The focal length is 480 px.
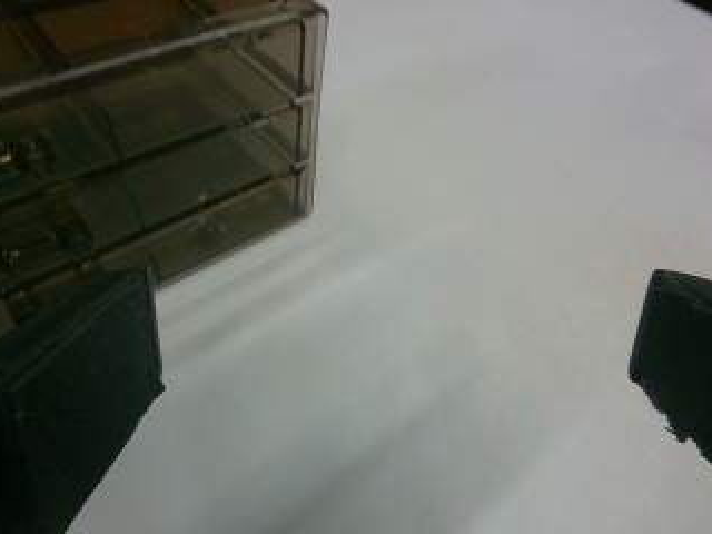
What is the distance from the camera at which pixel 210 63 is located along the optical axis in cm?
15.5

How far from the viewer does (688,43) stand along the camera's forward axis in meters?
0.424

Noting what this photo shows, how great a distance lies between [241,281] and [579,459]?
159mm

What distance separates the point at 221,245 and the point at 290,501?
11.3 centimetres

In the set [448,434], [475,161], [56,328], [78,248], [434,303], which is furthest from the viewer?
[475,161]

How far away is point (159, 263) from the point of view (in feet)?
0.659

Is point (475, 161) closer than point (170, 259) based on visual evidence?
No

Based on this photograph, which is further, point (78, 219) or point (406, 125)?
point (406, 125)

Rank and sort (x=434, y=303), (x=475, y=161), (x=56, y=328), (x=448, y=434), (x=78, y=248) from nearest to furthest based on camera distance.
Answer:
(x=56, y=328)
(x=78, y=248)
(x=448, y=434)
(x=434, y=303)
(x=475, y=161)

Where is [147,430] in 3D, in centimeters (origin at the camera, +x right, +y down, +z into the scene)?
(-7.6, 6.0, 17.5)

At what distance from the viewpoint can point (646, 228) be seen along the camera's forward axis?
27.7 cm

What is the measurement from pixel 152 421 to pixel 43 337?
12.6 cm

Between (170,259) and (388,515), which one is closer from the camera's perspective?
(388,515)

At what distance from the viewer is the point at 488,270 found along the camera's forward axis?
0.796ft

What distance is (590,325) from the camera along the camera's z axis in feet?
0.755

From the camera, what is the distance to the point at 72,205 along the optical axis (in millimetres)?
156

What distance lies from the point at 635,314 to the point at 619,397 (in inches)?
1.92

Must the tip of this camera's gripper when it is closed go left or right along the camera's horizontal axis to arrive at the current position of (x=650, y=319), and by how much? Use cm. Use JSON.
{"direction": "right", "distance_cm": 4.2}

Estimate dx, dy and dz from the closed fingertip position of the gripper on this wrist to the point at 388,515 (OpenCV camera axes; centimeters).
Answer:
(0.3, 8.0, 5.6)

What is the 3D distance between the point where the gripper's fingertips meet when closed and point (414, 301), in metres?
0.114

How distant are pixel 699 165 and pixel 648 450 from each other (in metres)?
0.216

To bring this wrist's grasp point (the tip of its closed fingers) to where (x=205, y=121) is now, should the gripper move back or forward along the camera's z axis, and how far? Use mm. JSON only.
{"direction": "forward", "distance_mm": 55}

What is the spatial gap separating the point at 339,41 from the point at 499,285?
229 millimetres

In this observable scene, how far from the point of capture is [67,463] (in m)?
0.064

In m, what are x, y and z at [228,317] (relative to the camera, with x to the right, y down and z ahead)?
(-0.055, 0.021, 0.207)

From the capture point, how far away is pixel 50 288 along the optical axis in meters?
0.173

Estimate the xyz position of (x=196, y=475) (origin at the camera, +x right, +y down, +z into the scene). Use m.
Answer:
(-0.056, 0.073, 0.168)
